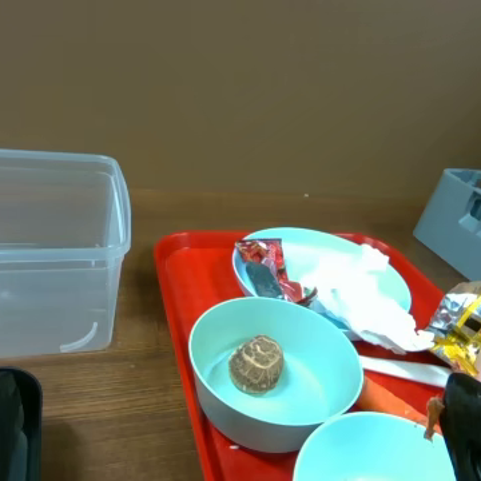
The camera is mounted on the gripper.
Question: If the white tissue were stacked directly on top of the yellow wrapper, which way would the white tissue have to shift sideways in the image: left or right?
Answer: right

Question: With the camera held level facing north, which way from centre lies the yellow wrapper, west or east?
Answer: east

Question: Moving the white tissue which way, right or left, would make it less off-centre in the picture?
Answer: left

